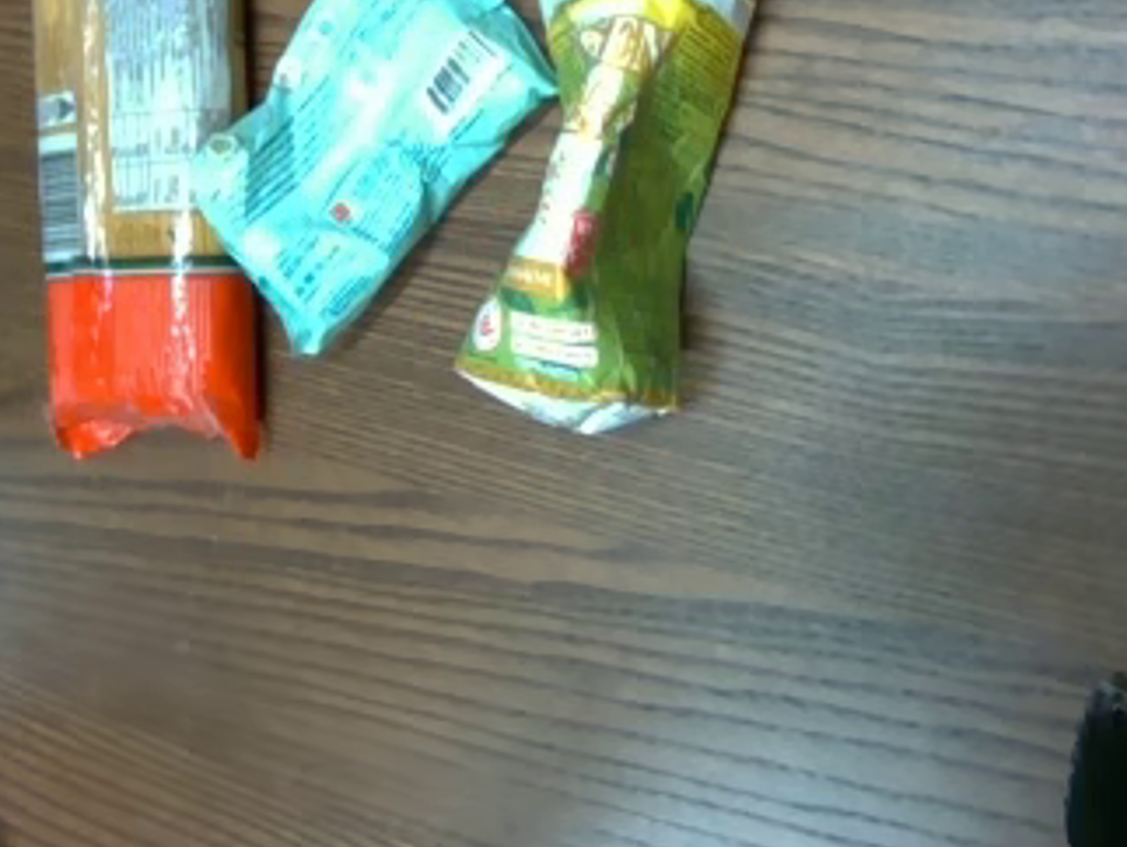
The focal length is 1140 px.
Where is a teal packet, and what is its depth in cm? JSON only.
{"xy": [411, 68], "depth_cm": 34.1}
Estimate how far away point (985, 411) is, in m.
0.301
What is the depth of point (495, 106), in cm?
33.4
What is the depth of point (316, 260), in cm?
35.0
